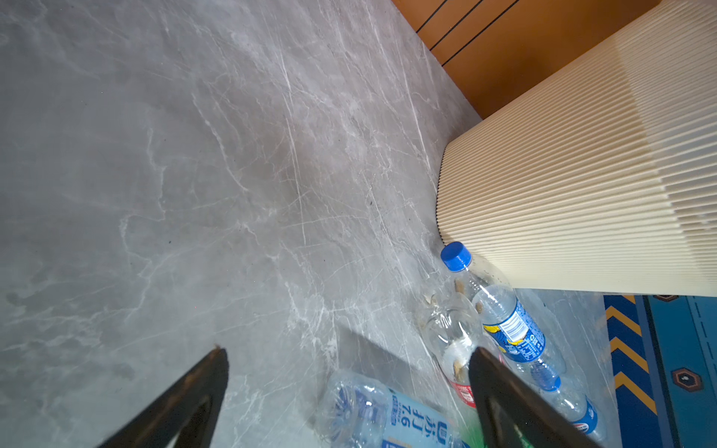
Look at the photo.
Panning which way, left or right, would be a mistake if you want the cream slatted bin @ <579, 184> centred in the shot?

left

If I pad the canvas so the blue-capped bottle @ <511, 327> ends up centred, which side needs no padding, left or right?

left

